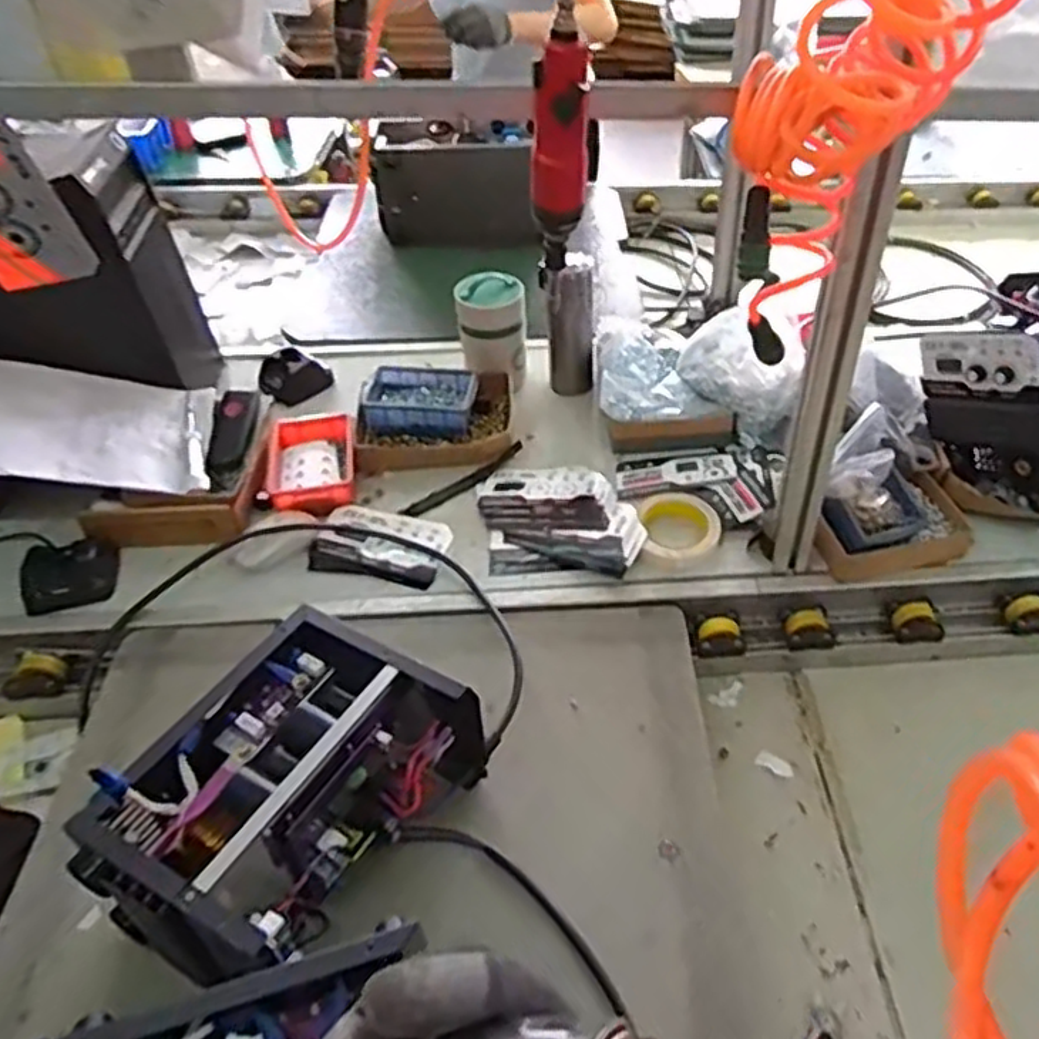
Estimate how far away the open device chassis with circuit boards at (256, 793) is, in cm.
68.1
